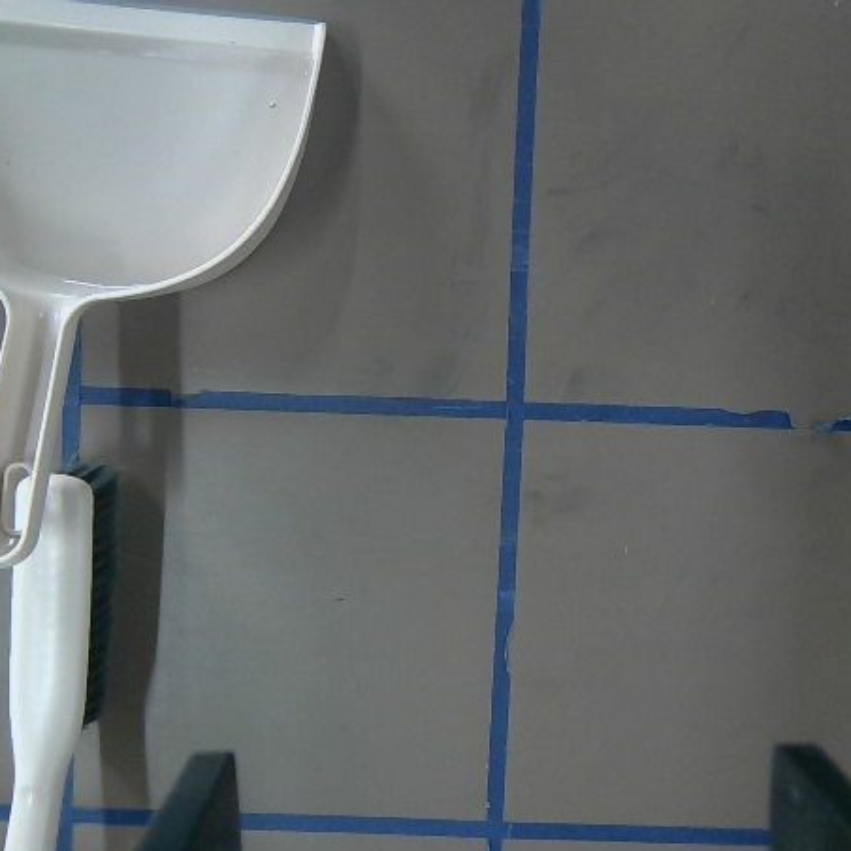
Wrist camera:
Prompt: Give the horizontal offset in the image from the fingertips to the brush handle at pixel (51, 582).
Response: 20.4 centimeters left.

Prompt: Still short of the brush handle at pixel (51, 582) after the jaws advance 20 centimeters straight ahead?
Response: Yes.

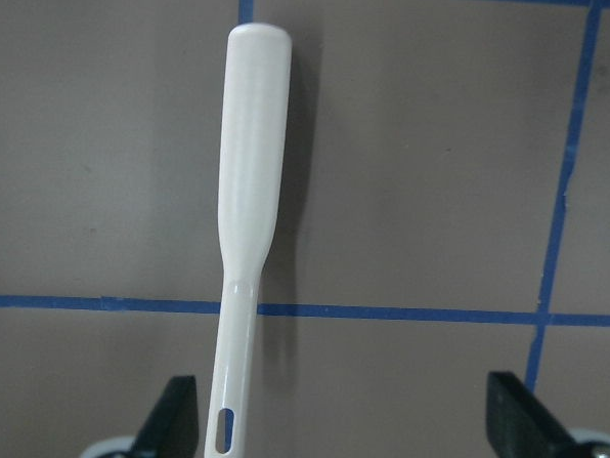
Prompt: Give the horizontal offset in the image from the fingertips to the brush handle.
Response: 4.5 centimeters left.

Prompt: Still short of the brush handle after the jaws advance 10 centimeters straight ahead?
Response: Yes.

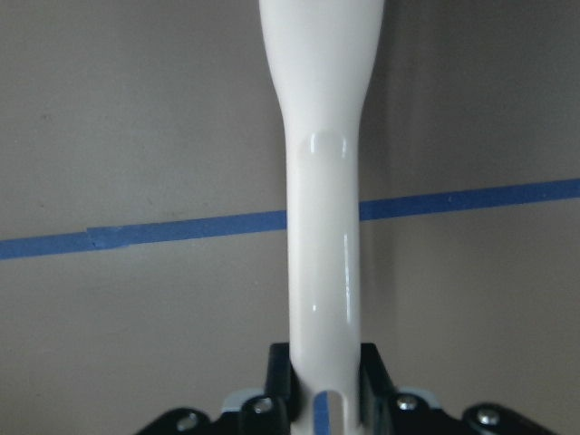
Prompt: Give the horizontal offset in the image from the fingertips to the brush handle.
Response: 0.3 centimeters left.

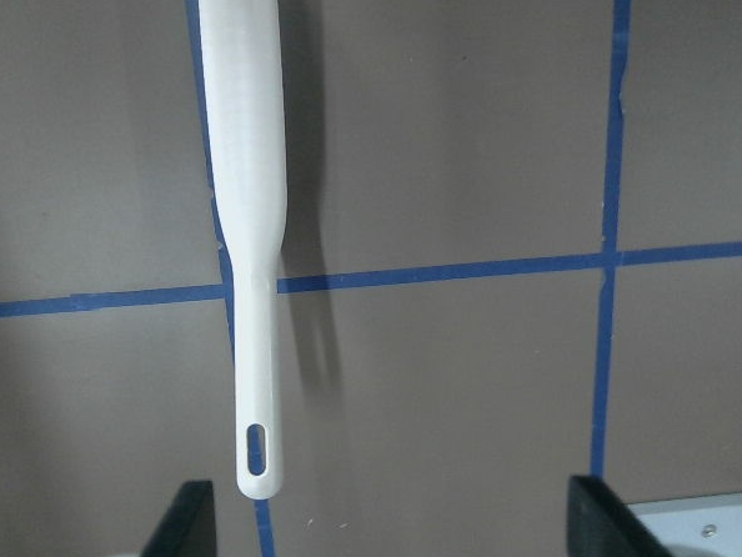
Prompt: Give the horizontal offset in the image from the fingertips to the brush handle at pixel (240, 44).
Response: 6.4 centimeters left.

